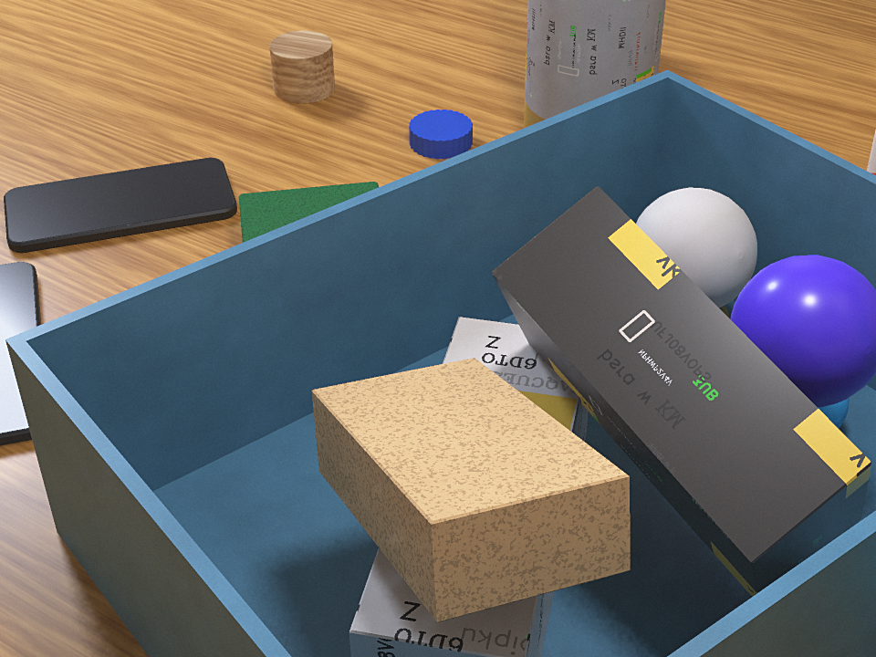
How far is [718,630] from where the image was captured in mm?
445

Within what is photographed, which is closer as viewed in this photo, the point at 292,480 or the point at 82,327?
the point at 82,327

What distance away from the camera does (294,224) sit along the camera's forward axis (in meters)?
0.639

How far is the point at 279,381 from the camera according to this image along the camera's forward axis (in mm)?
680

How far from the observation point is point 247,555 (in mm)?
629

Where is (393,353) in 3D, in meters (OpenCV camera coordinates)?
(-0.024, 0.014, 0.725)

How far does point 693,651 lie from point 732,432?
0.346 feet

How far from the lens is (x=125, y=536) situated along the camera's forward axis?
533mm

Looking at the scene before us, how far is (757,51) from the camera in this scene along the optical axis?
1.041 meters

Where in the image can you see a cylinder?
[302, 67]

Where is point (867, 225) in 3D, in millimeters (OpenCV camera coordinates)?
(219, -52, 678)

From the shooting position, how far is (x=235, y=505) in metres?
0.655

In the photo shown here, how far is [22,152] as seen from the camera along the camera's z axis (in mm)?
929

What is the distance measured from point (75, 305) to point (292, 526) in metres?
0.233

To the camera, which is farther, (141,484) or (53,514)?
(53,514)

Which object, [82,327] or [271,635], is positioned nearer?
[271,635]

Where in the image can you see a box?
[471,486]

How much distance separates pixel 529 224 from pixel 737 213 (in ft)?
0.388

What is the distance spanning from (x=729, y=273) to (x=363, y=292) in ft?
0.614
